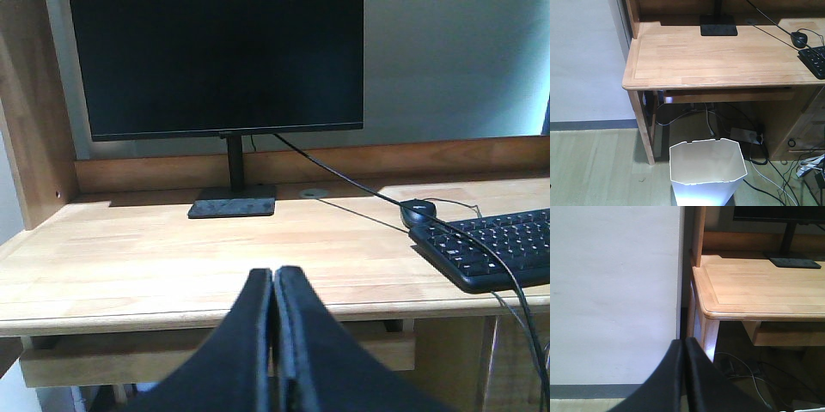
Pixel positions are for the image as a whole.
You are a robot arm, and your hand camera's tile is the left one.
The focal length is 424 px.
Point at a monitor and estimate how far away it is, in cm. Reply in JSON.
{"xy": [214, 68], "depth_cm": 79.9}
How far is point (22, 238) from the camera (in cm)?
78.8
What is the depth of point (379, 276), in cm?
59.6
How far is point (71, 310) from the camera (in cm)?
55.9
